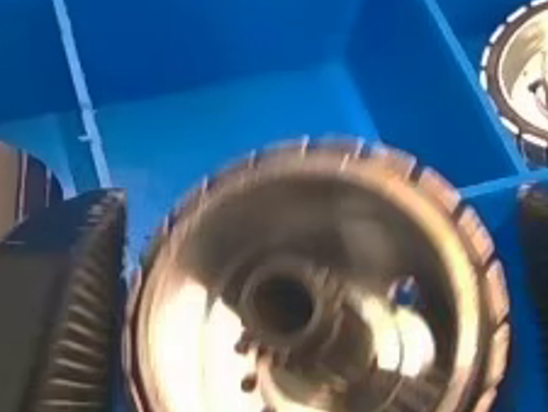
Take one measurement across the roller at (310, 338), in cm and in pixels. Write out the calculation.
Actual size ~ 3.7 cm
Opposite edges: (130, 338), (510, 338)
Size in pixels = 510 - 130 = 380 px
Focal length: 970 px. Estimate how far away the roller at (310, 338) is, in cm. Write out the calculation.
Depth = focal length * actual size / size in pixels = 970 * 3.7 / 380 = 9.4 cm
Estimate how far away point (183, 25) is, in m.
0.164
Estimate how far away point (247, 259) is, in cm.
10.1
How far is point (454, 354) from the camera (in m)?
0.090
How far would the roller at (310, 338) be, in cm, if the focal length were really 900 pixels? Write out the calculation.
Depth = focal length * actual size / size in pixels = 900 * 3.7 / 380 = 8.8 cm
